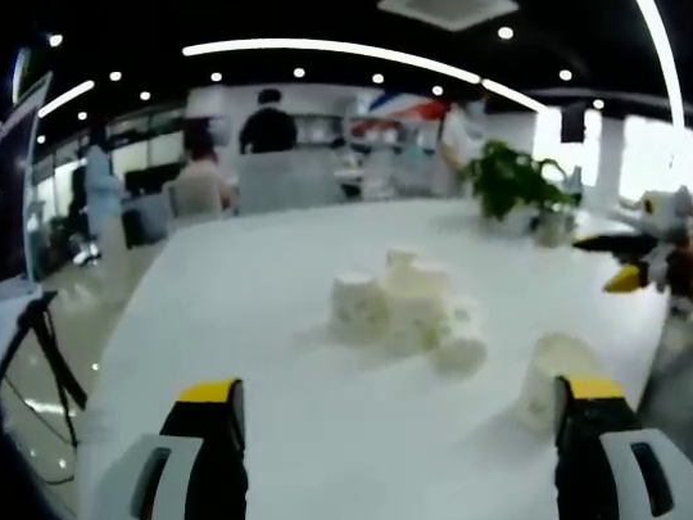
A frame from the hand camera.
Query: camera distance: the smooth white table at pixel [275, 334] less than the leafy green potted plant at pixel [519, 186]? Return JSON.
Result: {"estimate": true}
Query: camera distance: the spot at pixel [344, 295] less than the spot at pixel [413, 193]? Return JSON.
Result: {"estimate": true}
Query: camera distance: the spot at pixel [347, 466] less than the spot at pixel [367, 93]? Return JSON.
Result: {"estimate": true}
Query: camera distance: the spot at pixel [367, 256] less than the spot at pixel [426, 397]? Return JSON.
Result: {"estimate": false}
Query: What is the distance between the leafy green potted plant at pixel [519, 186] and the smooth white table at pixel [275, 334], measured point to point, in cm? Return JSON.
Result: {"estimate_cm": 74.8}
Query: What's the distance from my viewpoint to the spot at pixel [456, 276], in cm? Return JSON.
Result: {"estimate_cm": 51.2}
